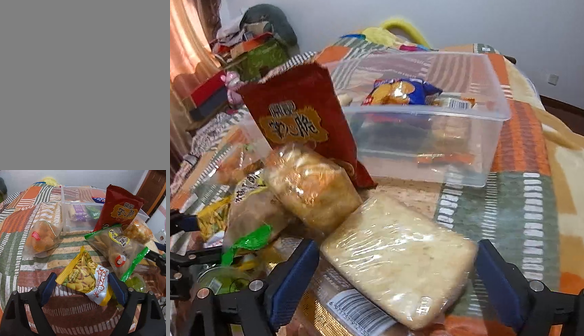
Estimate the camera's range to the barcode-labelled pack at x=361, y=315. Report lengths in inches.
3.2 inches

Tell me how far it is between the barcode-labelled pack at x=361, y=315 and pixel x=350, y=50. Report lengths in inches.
30.2 inches

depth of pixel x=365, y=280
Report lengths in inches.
3.5 inches

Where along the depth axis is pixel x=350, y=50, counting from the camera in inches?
26.1 inches

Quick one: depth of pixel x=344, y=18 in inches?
51.1 inches

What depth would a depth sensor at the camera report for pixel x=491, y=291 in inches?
2.8 inches

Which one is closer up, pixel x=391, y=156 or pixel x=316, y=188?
Pixel x=316, y=188

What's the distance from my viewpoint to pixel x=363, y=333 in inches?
2.9 inches

